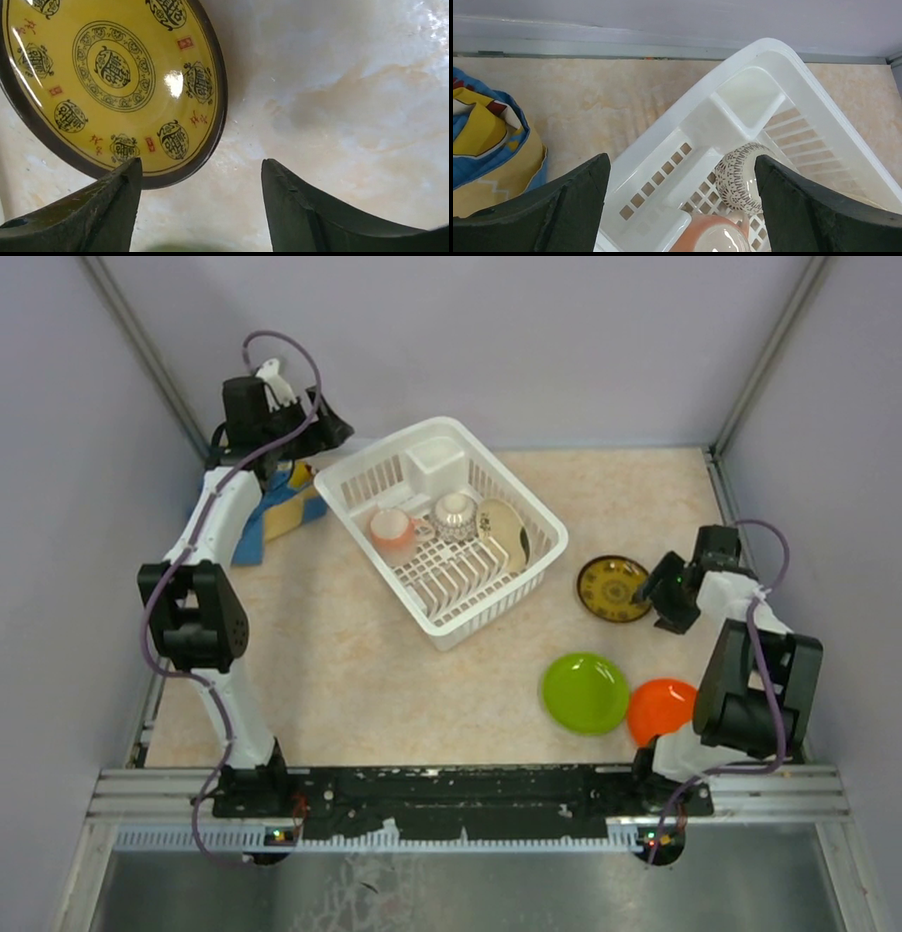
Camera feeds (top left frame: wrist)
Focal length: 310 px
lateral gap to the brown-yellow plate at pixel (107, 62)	left 55 mm
